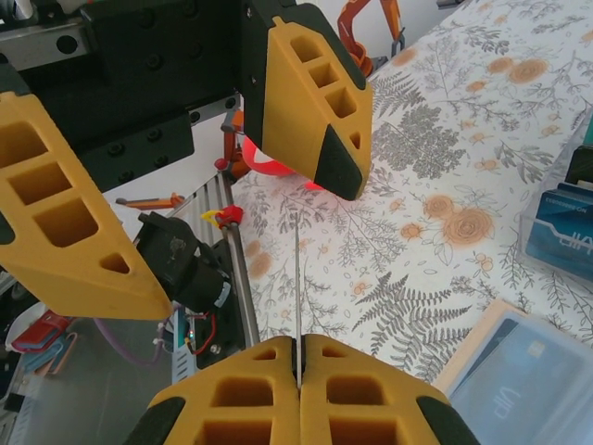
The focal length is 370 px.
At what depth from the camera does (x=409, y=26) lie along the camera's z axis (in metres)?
0.674

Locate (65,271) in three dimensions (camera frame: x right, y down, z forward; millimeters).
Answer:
(-53, 11, 83)

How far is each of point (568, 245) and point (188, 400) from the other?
295 mm

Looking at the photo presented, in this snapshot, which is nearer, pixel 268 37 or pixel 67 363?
pixel 268 37

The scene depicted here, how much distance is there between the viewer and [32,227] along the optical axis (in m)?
0.083

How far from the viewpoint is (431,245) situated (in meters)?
0.365

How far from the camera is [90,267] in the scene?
0.278 feet

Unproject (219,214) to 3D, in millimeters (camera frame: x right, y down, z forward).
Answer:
(-127, -11, 591)

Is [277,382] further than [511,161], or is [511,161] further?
[511,161]

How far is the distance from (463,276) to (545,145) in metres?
0.159

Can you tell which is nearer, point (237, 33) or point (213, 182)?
point (237, 33)

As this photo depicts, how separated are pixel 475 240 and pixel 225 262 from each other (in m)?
0.341

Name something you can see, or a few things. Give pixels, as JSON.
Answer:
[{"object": "credit card", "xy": [297, 279]}]

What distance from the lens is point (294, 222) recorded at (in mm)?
515

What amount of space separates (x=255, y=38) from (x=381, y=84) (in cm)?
50.5

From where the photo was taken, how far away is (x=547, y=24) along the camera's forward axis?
17.76 inches

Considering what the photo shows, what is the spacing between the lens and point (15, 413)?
0.658 m

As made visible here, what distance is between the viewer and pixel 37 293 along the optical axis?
3.54 inches
